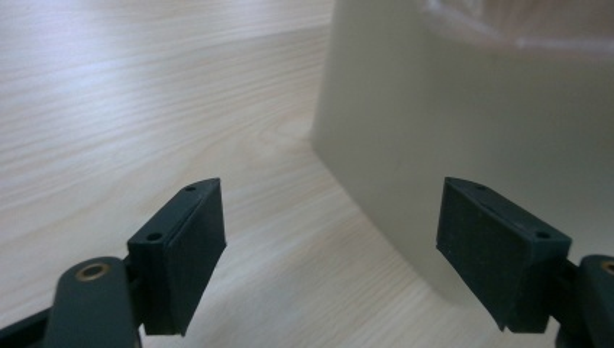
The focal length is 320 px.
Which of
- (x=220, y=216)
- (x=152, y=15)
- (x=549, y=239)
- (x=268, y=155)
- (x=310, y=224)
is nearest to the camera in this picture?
(x=549, y=239)

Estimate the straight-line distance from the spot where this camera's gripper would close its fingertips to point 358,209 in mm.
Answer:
63

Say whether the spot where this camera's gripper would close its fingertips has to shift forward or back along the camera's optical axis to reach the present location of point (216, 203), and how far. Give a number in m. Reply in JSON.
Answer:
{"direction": "back", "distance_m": 0.021}

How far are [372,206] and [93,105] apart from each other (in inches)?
6.79

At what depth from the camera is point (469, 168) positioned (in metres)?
0.096

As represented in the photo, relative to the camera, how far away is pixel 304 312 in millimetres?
134

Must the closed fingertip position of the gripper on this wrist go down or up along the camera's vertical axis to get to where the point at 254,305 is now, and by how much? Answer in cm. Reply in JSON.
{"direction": "down", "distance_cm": 4.8}

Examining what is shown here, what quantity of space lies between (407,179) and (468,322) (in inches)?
2.86

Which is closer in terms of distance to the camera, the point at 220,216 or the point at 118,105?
the point at 220,216

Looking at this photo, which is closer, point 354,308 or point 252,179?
point 354,308

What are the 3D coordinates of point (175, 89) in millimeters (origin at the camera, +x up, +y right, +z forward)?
(56, -86, 205)

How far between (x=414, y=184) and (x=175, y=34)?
0.217 meters

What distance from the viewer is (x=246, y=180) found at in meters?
0.171

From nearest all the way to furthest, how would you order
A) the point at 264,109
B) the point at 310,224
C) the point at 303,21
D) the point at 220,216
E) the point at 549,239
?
the point at 549,239, the point at 220,216, the point at 310,224, the point at 264,109, the point at 303,21

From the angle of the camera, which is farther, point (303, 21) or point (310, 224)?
point (303, 21)

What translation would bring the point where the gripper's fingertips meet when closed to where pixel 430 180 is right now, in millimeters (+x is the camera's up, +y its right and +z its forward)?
(5, 36, 2)

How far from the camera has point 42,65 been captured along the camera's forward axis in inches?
7.77

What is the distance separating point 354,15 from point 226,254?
113mm

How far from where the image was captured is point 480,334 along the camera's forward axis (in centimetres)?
14.1

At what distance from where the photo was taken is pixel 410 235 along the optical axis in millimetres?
151

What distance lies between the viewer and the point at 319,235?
15.8cm

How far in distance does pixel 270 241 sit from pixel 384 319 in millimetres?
62

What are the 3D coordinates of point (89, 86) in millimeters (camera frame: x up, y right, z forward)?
(55, -135, 193)

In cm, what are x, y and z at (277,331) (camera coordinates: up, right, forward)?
(-6.4, -1.2, 12.8)

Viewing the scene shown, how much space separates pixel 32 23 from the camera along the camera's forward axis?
0.726 feet

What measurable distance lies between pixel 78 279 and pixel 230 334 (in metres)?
0.078

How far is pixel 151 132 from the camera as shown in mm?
179
